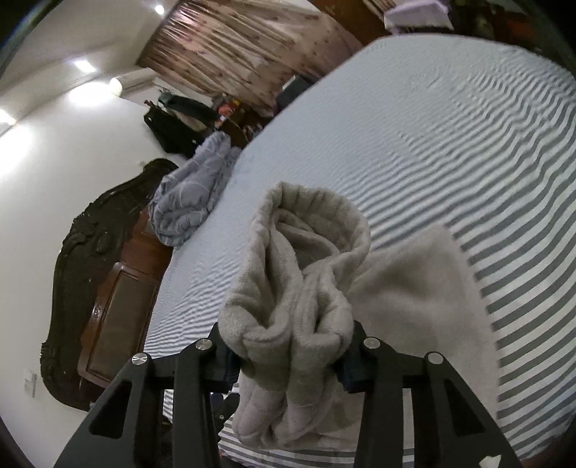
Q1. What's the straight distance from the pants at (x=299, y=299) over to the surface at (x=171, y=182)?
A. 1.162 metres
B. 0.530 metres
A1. A

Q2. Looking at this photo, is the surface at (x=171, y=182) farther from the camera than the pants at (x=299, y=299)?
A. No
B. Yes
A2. B

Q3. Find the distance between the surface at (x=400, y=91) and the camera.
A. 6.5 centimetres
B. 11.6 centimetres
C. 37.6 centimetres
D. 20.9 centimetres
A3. C

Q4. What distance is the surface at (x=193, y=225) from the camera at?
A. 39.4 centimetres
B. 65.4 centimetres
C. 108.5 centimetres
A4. C

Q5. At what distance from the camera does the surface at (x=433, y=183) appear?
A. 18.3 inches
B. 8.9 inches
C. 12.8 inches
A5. B

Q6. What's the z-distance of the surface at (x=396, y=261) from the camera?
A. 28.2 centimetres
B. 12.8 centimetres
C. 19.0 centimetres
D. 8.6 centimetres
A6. C

